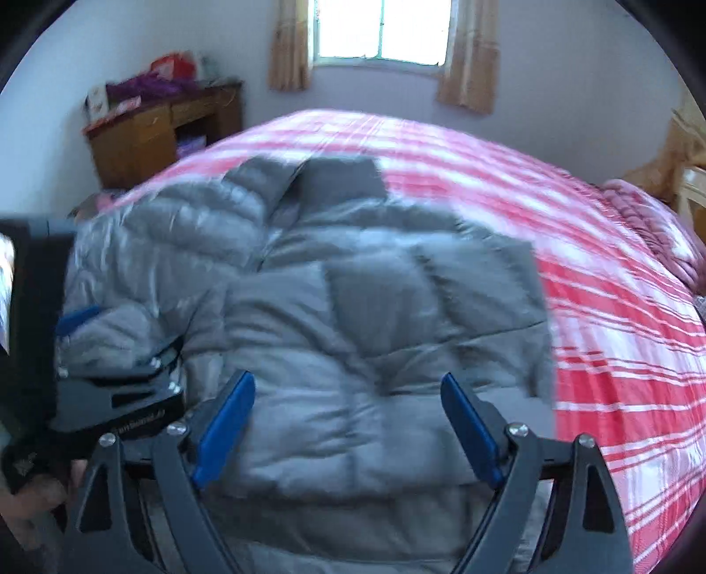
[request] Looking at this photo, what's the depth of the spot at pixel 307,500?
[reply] Roughly 10.1cm
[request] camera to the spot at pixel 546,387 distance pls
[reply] Roughly 13.2cm
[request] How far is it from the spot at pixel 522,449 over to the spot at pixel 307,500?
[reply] Roughly 9.6cm
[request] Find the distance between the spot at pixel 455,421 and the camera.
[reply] Roughly 9.6cm
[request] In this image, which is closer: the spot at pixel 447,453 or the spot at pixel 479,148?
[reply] The spot at pixel 447,453
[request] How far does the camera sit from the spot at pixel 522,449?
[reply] Roughly 6.0cm
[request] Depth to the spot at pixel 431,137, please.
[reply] Roughly 75.6cm
